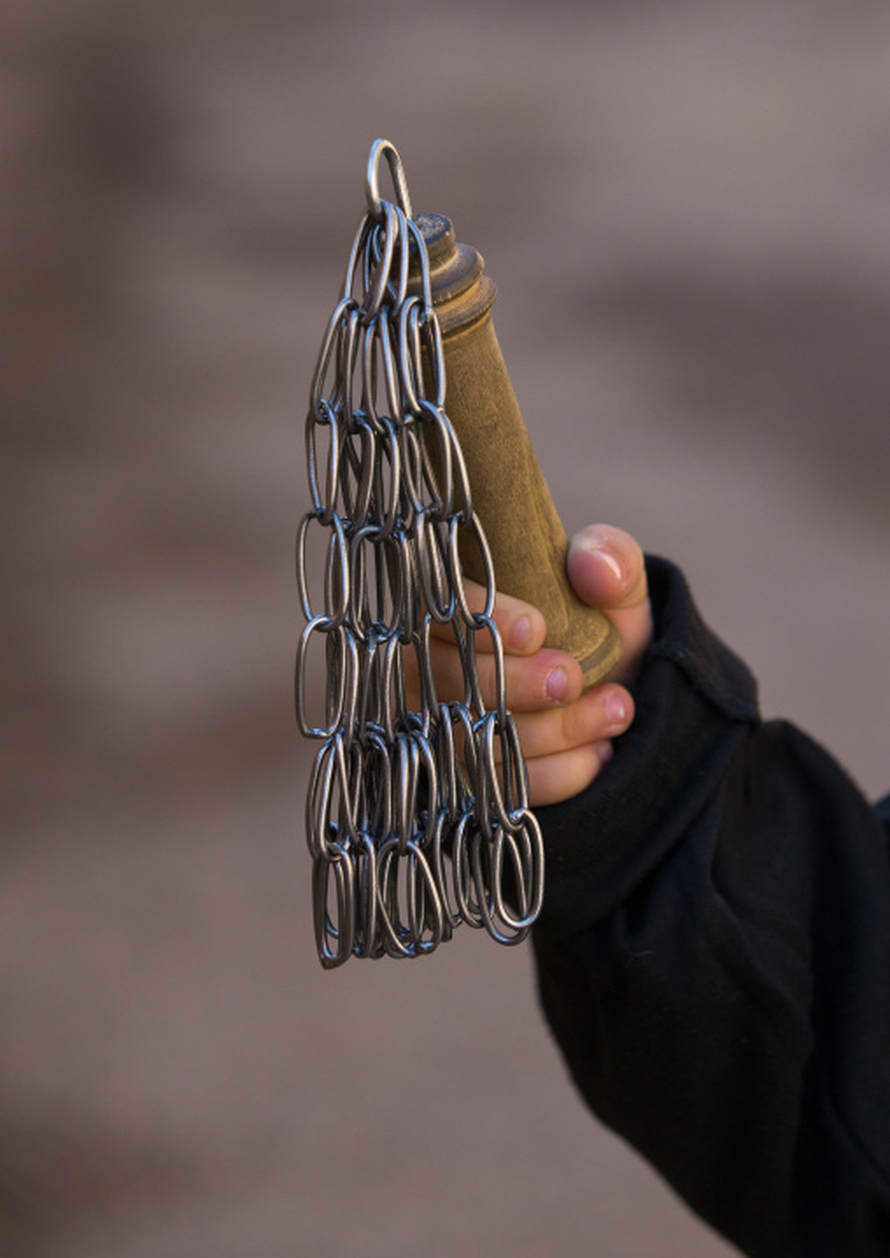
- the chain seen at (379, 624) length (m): 0.20
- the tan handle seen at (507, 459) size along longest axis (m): 0.13
